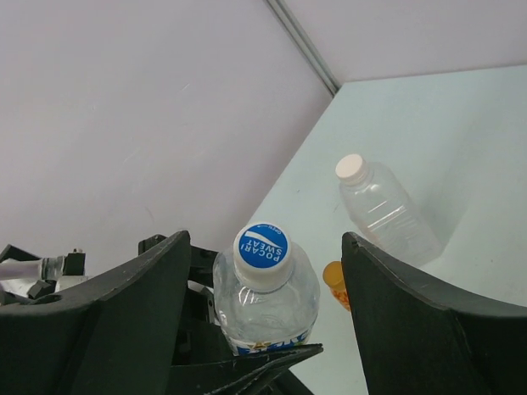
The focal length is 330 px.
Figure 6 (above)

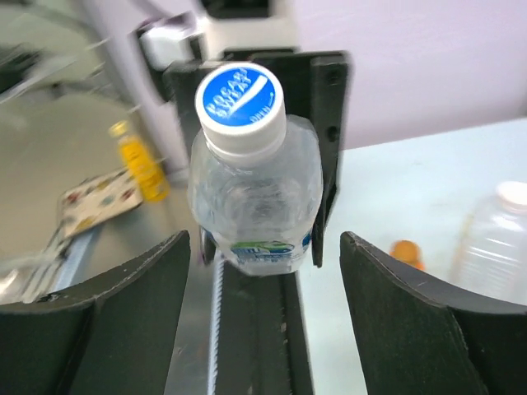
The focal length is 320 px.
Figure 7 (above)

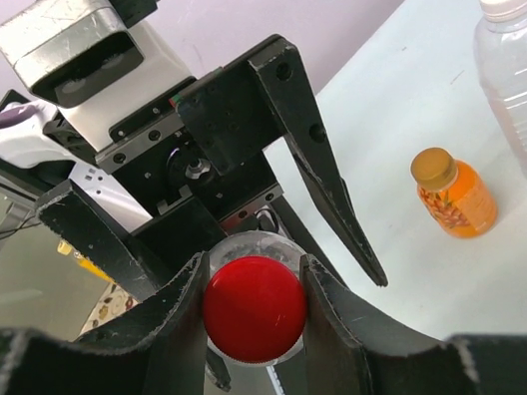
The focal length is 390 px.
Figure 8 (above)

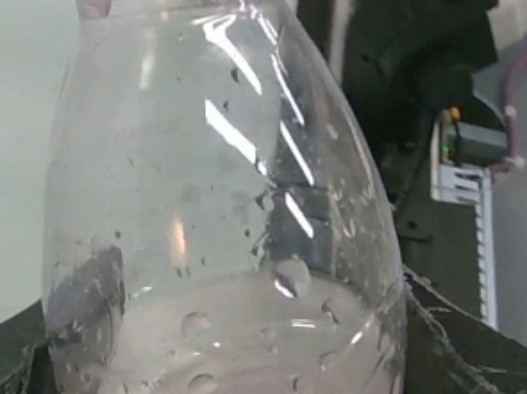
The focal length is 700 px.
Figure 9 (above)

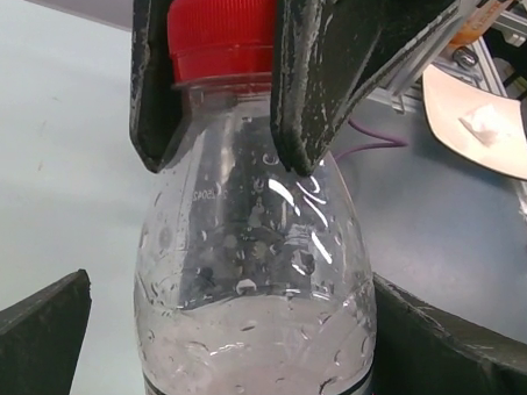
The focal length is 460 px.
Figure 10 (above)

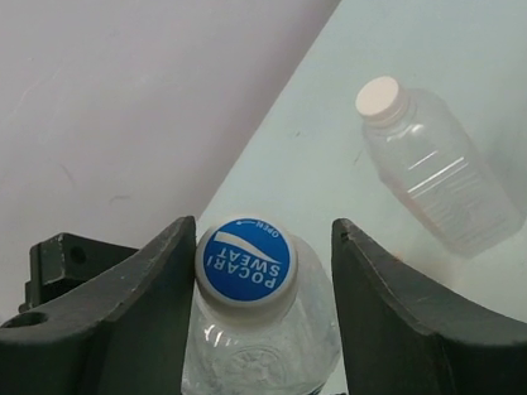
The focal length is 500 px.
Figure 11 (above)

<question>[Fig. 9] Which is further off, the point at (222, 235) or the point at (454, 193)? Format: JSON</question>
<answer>{"result": "point at (454, 193)"}</answer>
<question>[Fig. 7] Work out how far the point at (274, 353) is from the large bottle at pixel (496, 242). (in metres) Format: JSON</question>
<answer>{"result_m": 0.360}</answer>
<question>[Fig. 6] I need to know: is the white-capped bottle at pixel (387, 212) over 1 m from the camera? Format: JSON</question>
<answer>{"result": false}</answer>
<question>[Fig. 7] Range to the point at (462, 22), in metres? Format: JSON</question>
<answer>{"result_m": 0.711}</answer>
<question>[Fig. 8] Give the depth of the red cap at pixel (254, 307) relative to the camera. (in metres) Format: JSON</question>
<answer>{"result_m": 0.114}</answer>
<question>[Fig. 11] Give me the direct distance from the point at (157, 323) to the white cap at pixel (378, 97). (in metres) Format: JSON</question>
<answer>{"result_m": 0.327}</answer>
